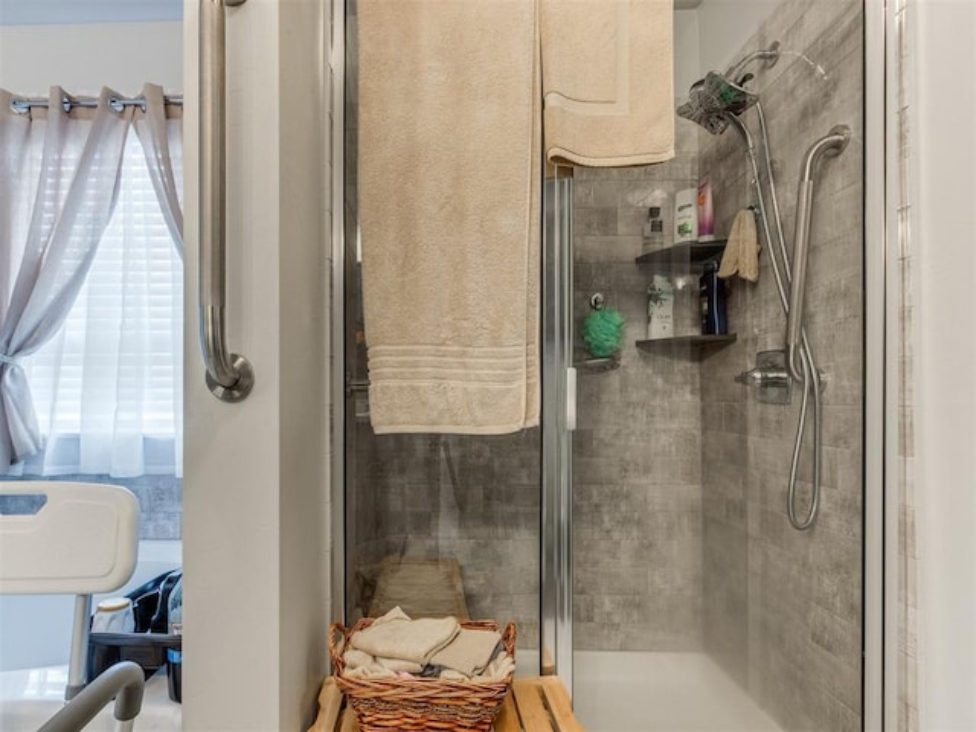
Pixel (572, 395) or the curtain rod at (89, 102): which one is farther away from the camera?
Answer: the curtain rod at (89, 102)
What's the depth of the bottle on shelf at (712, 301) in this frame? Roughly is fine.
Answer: roughly 170 cm
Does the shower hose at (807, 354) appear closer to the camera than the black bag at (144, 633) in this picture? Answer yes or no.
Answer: yes
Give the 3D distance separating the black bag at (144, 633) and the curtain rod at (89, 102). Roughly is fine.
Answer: roughly 189 cm
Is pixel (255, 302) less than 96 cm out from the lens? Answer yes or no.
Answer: no
